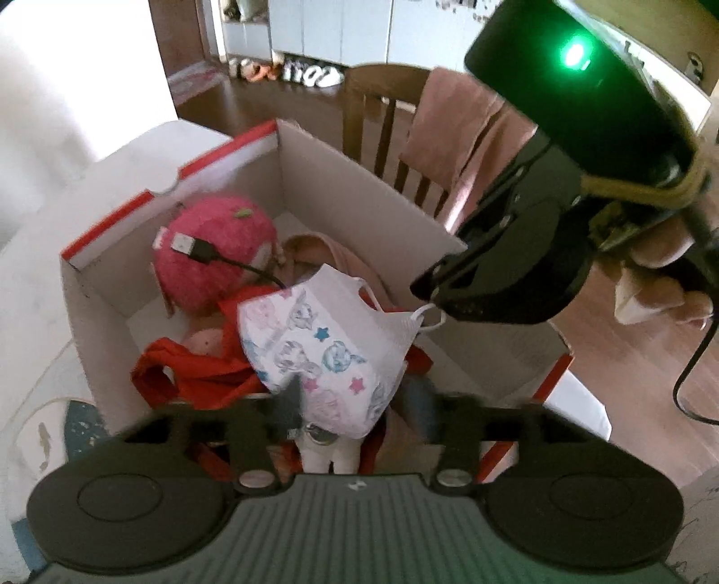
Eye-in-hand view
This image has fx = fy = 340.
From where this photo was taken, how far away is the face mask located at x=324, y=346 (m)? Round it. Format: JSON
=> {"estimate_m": 0.17}
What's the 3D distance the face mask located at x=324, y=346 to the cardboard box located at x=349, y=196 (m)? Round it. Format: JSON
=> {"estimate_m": 0.12}
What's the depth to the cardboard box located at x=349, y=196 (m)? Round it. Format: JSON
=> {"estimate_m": 0.24}
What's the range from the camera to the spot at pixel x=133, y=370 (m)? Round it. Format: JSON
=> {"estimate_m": 0.19}
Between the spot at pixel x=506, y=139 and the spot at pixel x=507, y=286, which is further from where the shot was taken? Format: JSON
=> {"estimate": "spot at pixel x=506, y=139"}
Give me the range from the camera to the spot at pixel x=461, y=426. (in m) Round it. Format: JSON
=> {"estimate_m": 0.08}
